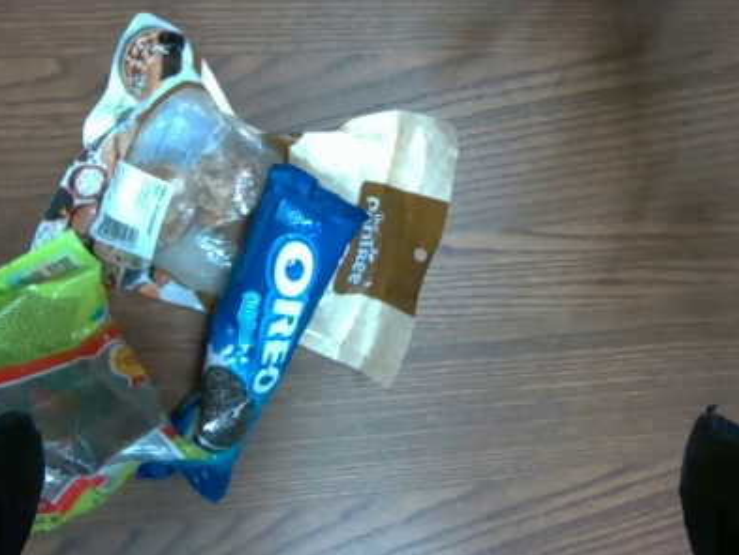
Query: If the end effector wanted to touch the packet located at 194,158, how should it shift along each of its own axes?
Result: 8.6cm left, then 3.6cm down, then 24.1cm forward
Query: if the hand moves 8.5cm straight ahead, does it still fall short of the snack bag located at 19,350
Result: Yes
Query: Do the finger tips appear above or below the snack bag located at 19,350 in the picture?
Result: Below
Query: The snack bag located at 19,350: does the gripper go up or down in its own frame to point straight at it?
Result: Down
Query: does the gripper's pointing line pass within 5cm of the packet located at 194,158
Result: No
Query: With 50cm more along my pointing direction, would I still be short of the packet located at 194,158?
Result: No
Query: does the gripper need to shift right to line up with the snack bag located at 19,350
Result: No
